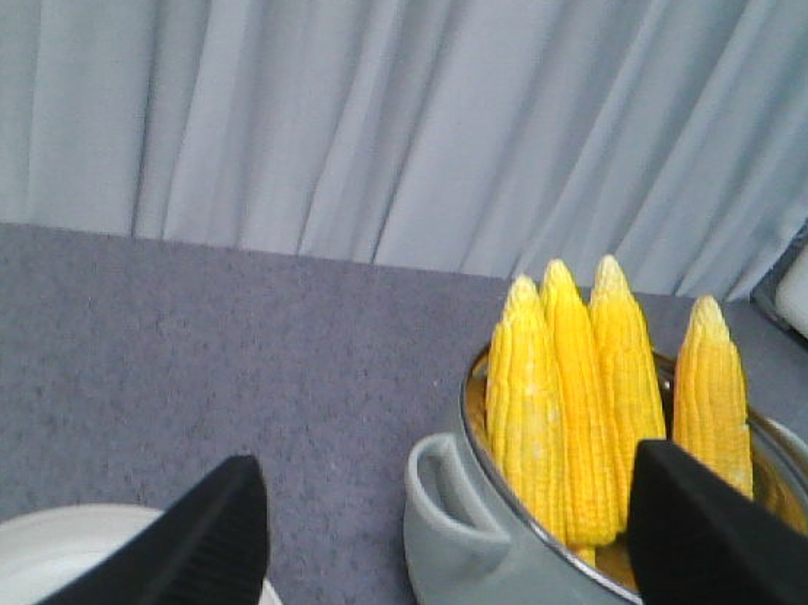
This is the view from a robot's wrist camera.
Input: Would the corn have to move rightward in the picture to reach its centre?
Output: no
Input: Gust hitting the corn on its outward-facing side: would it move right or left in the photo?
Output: left
